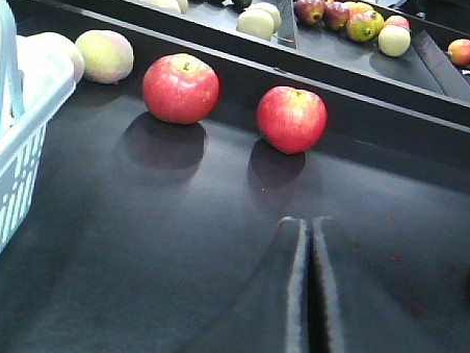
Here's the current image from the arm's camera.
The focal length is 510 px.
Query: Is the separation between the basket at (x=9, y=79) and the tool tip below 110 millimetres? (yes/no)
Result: no
